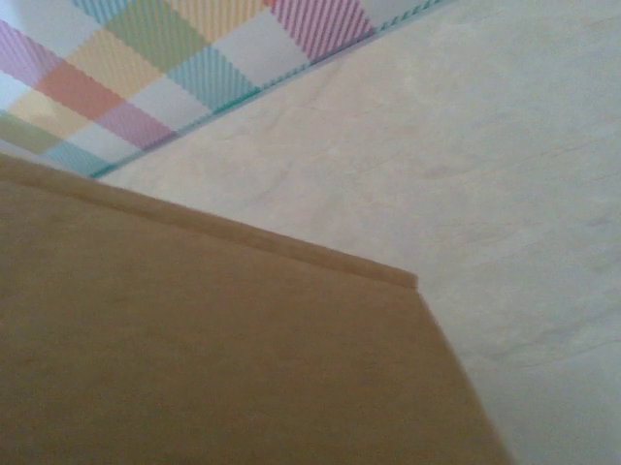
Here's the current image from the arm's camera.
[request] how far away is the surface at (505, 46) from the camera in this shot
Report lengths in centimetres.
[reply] 33.2
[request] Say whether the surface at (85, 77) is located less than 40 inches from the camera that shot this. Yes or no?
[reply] Yes
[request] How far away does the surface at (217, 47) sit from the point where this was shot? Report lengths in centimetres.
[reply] 46.6
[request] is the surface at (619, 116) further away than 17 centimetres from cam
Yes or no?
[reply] Yes
